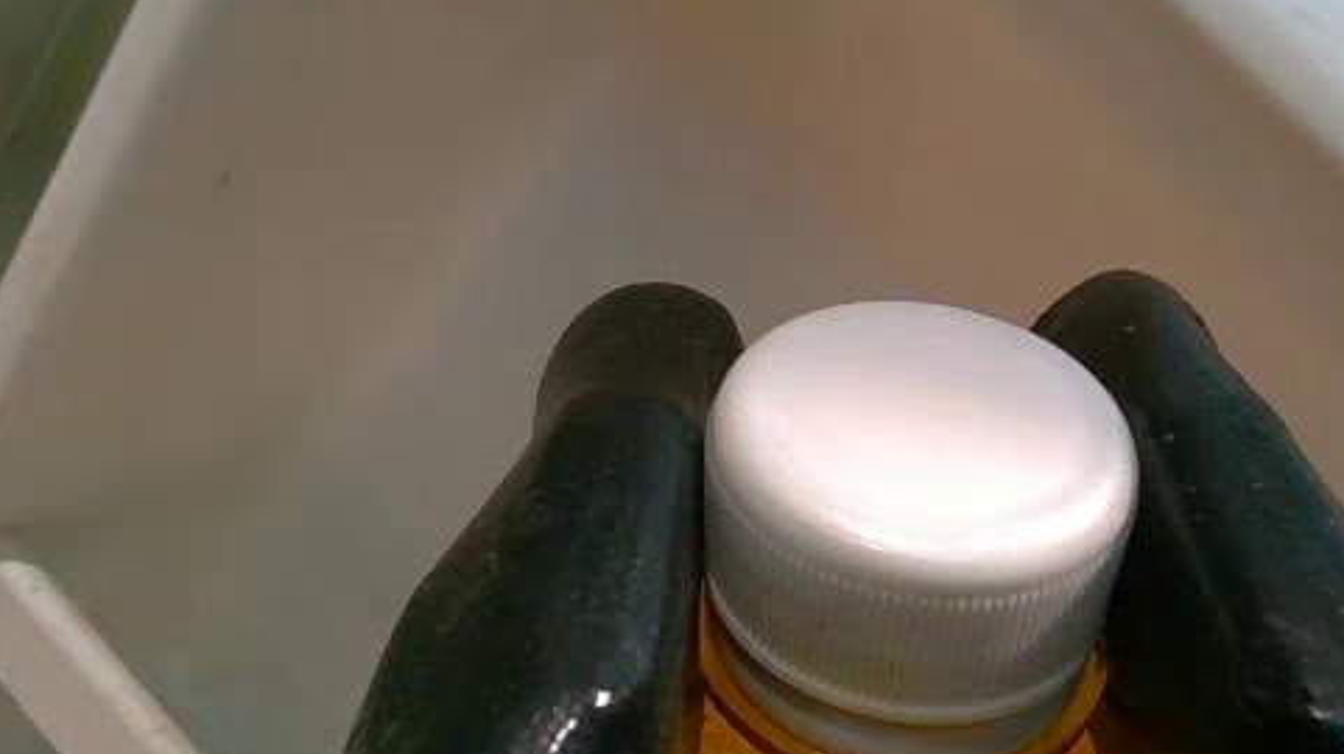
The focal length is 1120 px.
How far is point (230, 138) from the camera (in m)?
0.165
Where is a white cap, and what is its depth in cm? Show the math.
Location: (920, 490)
Edges: (704, 522), (1121, 555)
Apparent span = √((1121 - 704)² + (555 - 522)²) = 418 px
Actual span ≈ 2.5 cm
Distance = focal length × actual span / apparent span = 1120 × 2.5 / 418 = 6.7 cm
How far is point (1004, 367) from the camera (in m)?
0.075
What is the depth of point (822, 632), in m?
0.064
